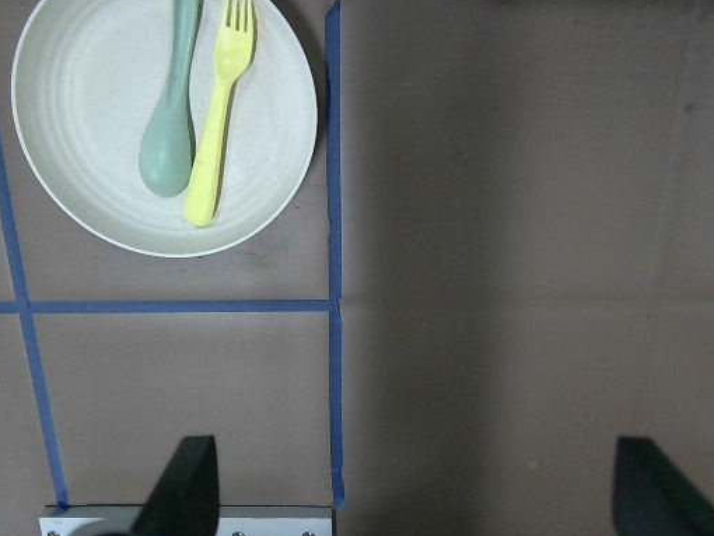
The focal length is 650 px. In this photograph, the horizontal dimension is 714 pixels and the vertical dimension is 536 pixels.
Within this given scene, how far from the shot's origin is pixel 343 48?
43.8cm

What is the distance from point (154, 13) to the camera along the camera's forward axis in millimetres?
427

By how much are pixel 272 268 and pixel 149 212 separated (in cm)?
10.0

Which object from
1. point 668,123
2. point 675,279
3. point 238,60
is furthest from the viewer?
point 675,279

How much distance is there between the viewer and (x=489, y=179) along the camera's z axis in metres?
0.470

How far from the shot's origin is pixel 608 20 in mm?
432

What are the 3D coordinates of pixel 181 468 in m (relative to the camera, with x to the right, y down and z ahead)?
(-0.035, 0.040, 0.132)

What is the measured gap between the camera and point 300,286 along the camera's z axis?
49.9 cm

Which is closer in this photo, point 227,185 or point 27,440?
point 227,185

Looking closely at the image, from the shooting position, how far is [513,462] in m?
0.555

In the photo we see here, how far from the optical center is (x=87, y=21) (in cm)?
42.8

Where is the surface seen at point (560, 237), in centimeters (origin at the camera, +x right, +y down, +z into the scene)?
(15.2, -2.3, 48.6)

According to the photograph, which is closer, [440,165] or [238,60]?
[238,60]

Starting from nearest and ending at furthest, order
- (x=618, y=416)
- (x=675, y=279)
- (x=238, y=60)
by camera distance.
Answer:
(x=238, y=60), (x=675, y=279), (x=618, y=416)

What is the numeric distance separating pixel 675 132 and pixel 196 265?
361 mm

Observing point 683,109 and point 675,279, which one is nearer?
point 683,109

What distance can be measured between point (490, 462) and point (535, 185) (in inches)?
9.43

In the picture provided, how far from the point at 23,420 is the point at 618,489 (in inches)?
20.48

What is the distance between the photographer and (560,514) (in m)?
0.575

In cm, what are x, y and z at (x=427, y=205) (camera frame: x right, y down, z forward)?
(5.2, -4.6, 47.6)

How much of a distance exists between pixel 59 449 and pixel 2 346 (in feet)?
0.335

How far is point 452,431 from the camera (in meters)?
0.544

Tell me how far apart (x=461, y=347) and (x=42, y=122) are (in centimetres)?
35.1
